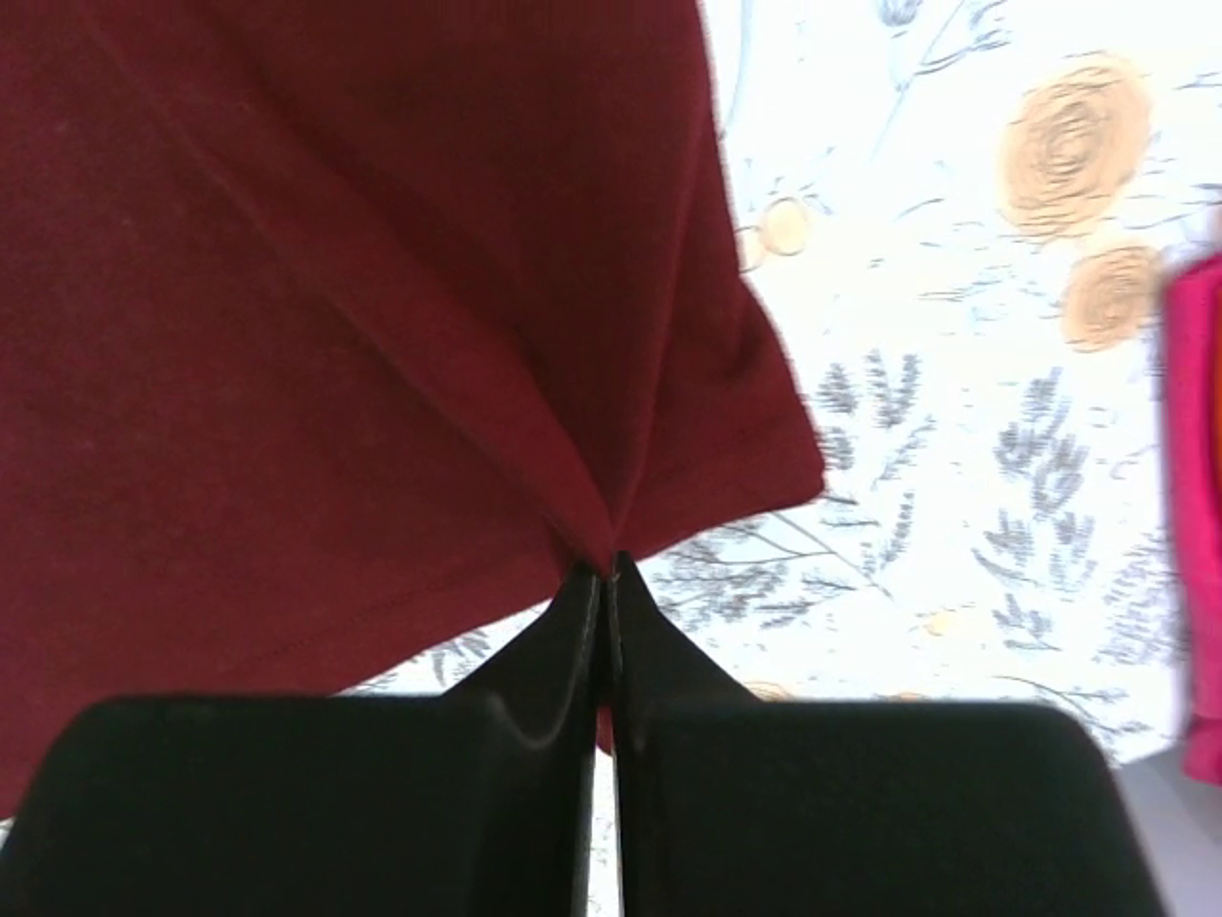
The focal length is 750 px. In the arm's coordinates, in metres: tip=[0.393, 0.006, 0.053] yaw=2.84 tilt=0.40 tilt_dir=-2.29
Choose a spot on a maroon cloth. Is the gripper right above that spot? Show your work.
Maroon cloth: at (379, 316)
Going straight down, the gripper lands at: (593, 521)
Gap right in the image ≈ -0.041 m
Gap up in the image ≈ 0.043 m
Image right, in the arm's axes = (cos(yaw), sin(yaw)) = (cos(2.84), sin(2.84)) = (-0.955, 0.297)
Image up, in the arm's axes = (-sin(yaw), cos(yaw)) = (-0.297, -0.955)
Move = gap right × image right + gap up × image up = -0.041 × (-0.955, 0.297) + 0.043 × (-0.297, -0.955) = (0.026, -0.053) m
New position = tip + move = (0.393, 0.006) + (0.026, -0.053) = (0.419, -0.047) m
Distance to move = √(0.026² + (-0.053)²) = 0.059 m
Lined up (within 0.02 m)? 0.059 ≥ 0.02, so no
